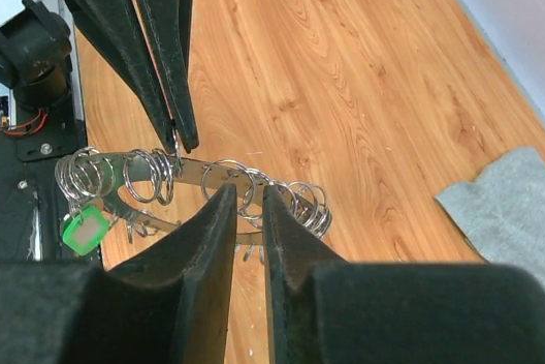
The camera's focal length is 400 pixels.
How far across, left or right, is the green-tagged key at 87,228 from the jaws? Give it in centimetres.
6.9 cm left.
